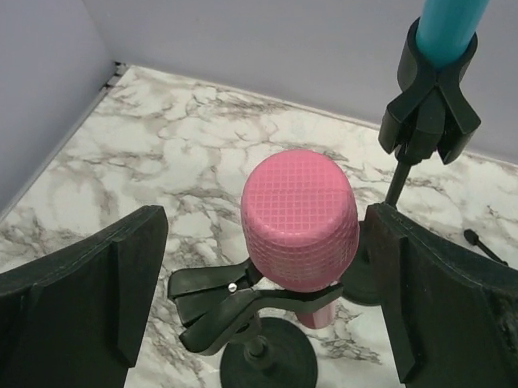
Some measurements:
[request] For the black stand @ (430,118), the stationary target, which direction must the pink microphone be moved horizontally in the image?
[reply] right
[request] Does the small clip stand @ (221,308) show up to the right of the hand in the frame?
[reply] no
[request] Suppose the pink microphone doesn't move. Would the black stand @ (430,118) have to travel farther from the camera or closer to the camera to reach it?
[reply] closer
